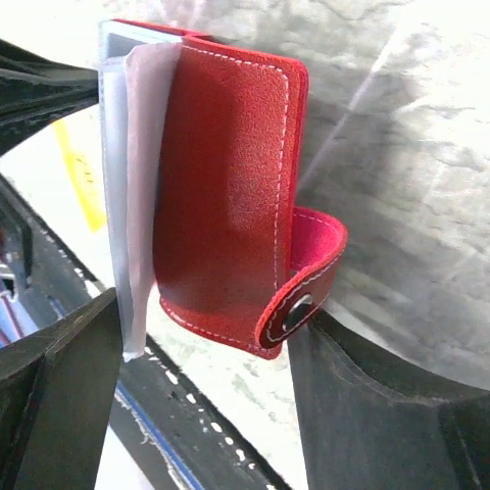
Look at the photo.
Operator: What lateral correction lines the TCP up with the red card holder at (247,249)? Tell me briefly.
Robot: That's 0.5 in right.
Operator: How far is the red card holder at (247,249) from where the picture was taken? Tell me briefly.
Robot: I'd estimate 5.0 in.
